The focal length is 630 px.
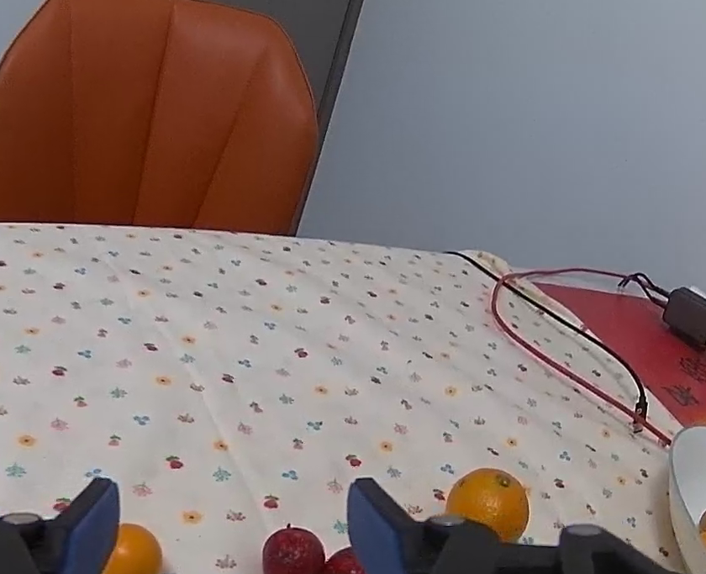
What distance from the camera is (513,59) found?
52.19 inches

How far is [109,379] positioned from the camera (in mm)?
296

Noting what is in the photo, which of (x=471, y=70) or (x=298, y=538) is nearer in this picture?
(x=298, y=538)

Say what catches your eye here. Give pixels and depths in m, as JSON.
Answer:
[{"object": "orange chair", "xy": [150, 109], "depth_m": 0.903}]

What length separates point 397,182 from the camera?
1703mm

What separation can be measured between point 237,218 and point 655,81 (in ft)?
2.61

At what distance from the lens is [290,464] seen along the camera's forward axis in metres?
0.29

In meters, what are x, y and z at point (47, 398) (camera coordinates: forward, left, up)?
(0.267, 0.143, -0.052)

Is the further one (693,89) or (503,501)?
(693,89)

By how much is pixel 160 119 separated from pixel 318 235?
1.17 m

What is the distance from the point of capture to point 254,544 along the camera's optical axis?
0.23 meters

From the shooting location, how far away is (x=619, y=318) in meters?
0.65

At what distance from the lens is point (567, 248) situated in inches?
47.33

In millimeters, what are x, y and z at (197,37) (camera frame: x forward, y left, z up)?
(898, 226, 393)

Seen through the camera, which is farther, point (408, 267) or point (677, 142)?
point (677, 142)

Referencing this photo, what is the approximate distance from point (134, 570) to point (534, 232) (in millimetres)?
1203

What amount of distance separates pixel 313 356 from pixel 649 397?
30.1 centimetres

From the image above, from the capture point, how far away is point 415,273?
54.9 cm
